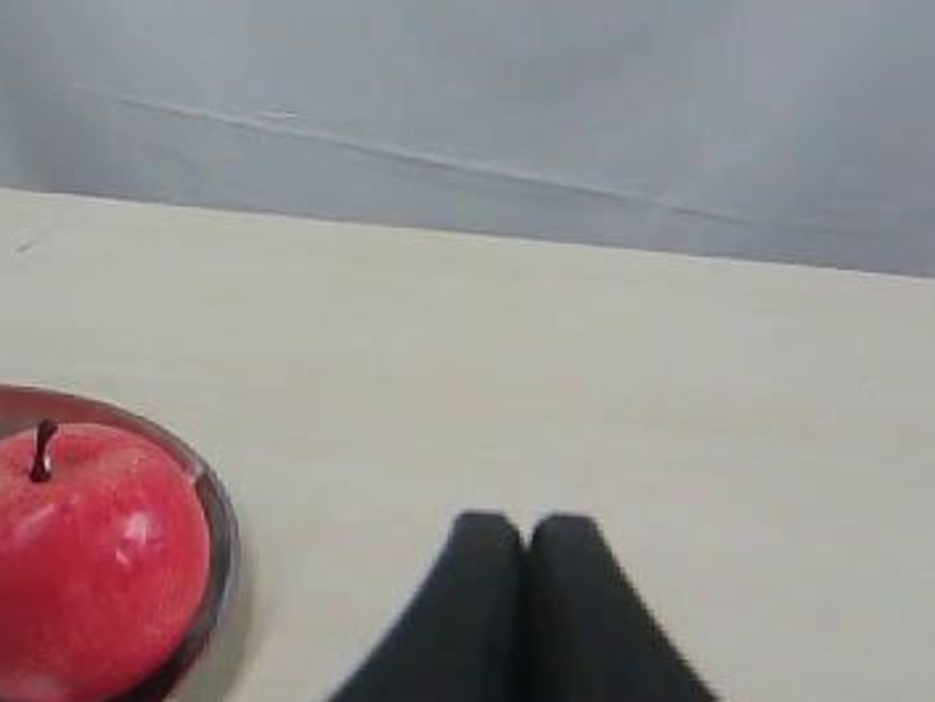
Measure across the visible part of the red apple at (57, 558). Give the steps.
True size ≈ 8.1 cm
Edges: (12, 438), (110, 695)
Size in pixels = √((110 − 12)² + (695 − 438)²) = 275 px
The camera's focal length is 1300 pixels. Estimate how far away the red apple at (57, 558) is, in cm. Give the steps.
Depth = focal length × true size / size in pixels = 1300 × 8.1 / 275 = 38.3 cm
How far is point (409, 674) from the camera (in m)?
0.086
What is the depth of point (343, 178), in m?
1.177
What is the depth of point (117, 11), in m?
1.159
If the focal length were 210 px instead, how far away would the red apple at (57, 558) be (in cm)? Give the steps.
Depth = focal length × true size / size in pixels = 210 × 8.1 / 275 = 6.2 cm
